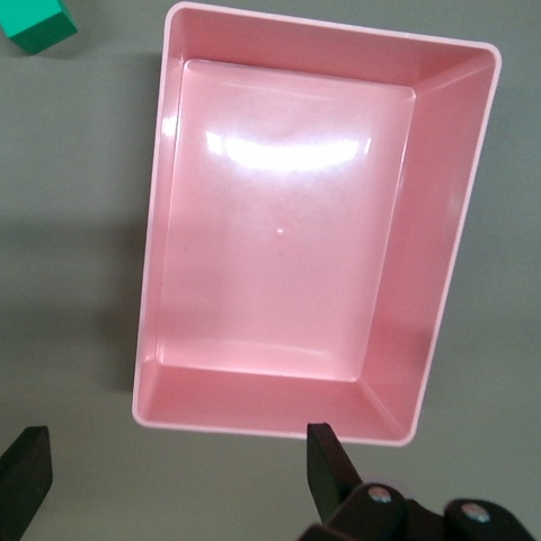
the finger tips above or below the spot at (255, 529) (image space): above
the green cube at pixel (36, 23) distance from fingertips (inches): 13.1
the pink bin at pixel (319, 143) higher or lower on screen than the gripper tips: higher
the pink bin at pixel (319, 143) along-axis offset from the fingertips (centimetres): 26.6
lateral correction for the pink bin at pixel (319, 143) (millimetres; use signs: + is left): -119
